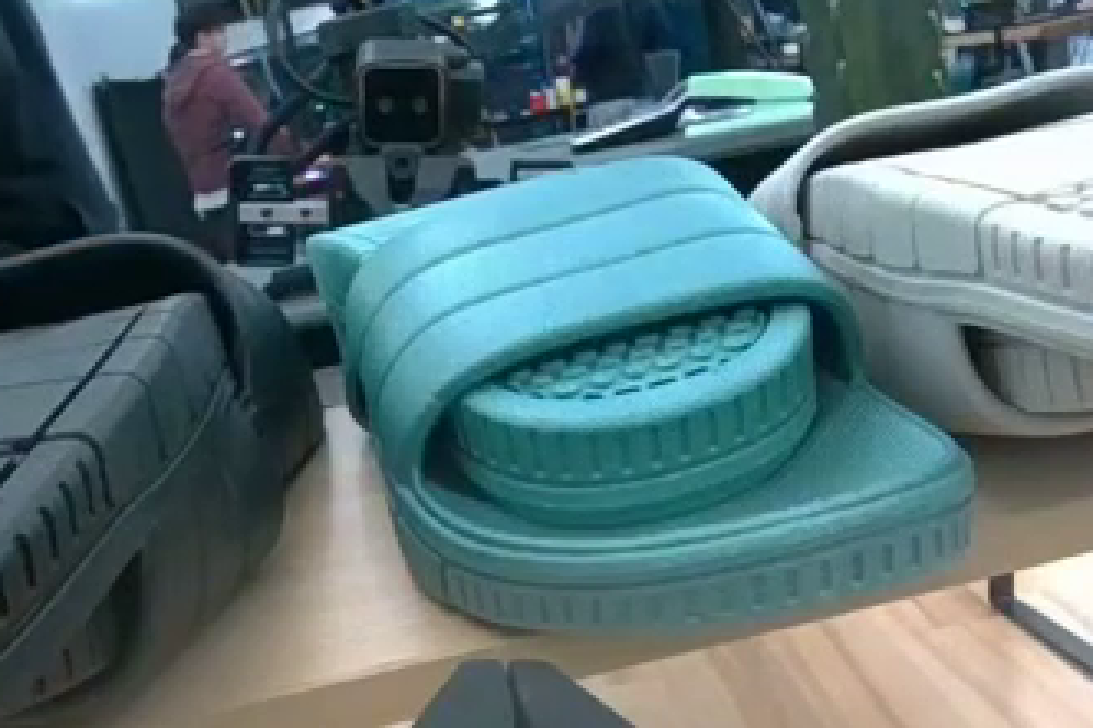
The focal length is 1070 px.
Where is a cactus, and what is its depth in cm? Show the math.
Pixel: (874, 80)
Edges: (805, 18), (936, 12)
Apparent size = √((936 - 805)² + (18 - 12)²) = 131 px
Physical size ≈ 6.3 cm
Distance from the camera = focal length × physical size / apparent size = 1070 × 6.3 / 131 = 51.5 cm
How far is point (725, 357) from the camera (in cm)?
20.3
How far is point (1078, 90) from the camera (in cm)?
27.3
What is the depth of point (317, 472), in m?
0.32
